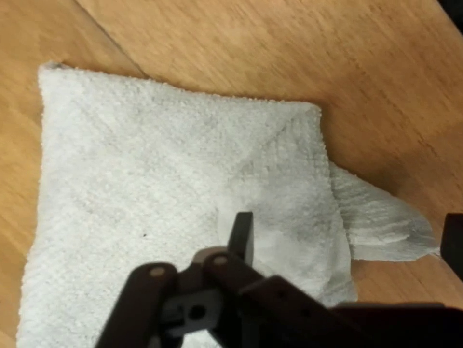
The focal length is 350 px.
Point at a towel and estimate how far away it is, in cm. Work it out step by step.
Position in the image: (137, 174)
Edges: (38, 206), (434, 239)
Size in the image = sqrt((434 - 38)**2 + (239 - 206)**2) = 397 px
Physical size ~ 22.8 cm
Distance = focal length * physical size / size in the image = 350 * 22.8 / 397 = 20.1 cm
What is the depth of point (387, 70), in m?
0.196
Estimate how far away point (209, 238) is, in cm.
22.2
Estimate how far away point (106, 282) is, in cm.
22.4
